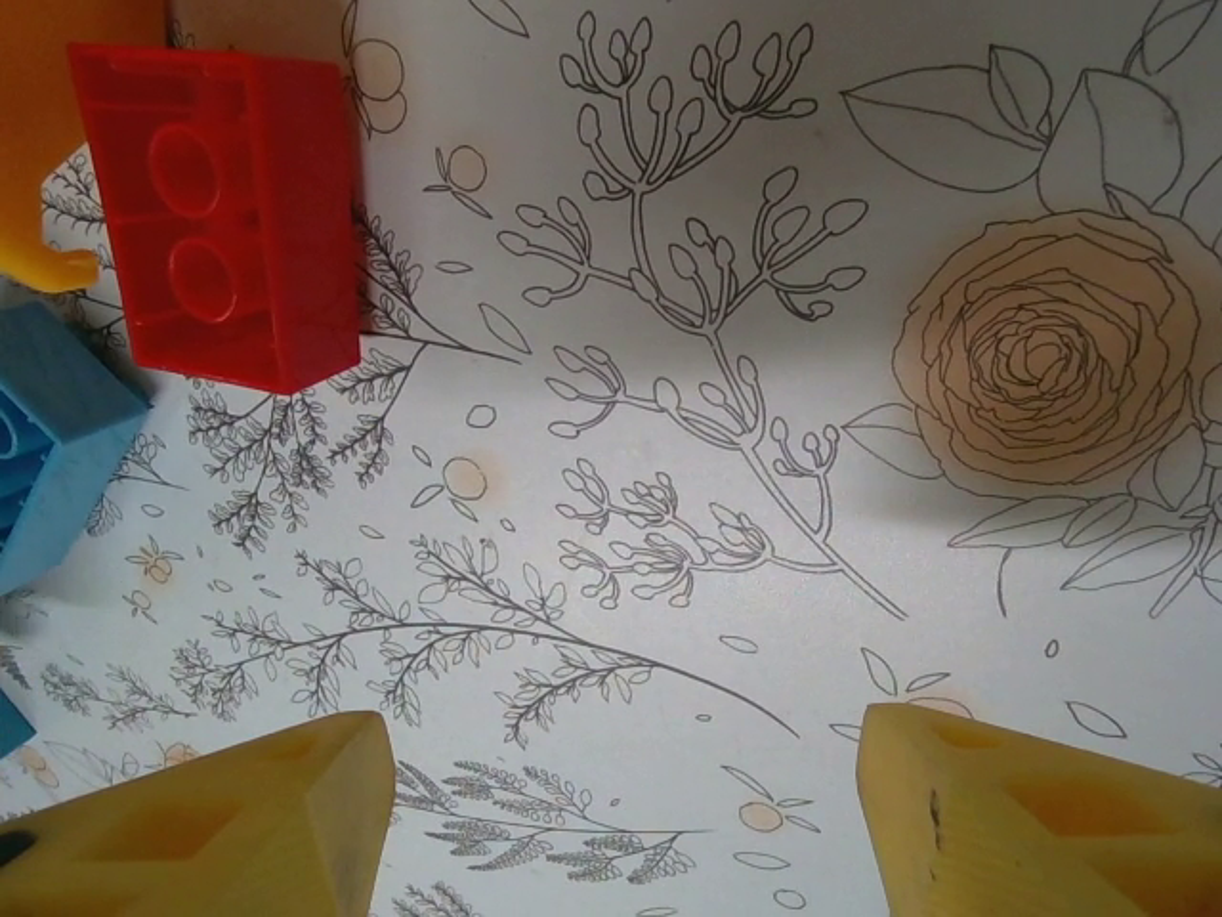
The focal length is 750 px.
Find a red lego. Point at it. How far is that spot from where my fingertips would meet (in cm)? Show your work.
Where the fingertips would meet: pixel (626, 742), depth ≈ 9.3 cm
Red lego: pixel (222, 151), depth ≈ 10.6 cm
Forward = object depth − fingertip depth = 10.6 − 9.3 = 1.3 cm
Right of the fingertips ≈ -5.8 cm
Down from the fingertips ≈ -8.0 cm
Total distance = √(forward² + right² + down²) = √(1.3² + (-5.8)² + (-8.0)²) = 10.0 cm
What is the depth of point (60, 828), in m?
0.065
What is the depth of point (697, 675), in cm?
14.1
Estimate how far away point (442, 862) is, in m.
0.190
